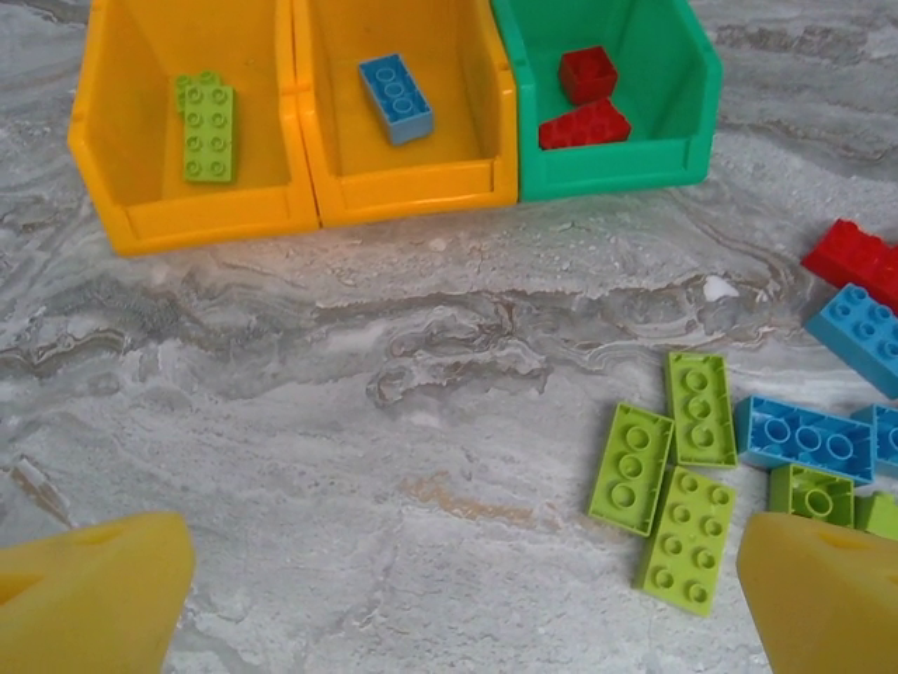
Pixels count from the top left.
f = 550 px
[request] Would moving the gripper ahead by 50mm leave its fingertips short of the lime green lego near (678,572)?
[reply] Yes
[request] The lime green lego near (678,572) doesn't move. Which direction in the frame, up or down, does the lime green brick near (699,406) have to travel to reach it?
[reply] Down
[request] in the photo, does the red lego near (587,73) have to go down or up to get to the lime green brick near (699,406)?
[reply] Down
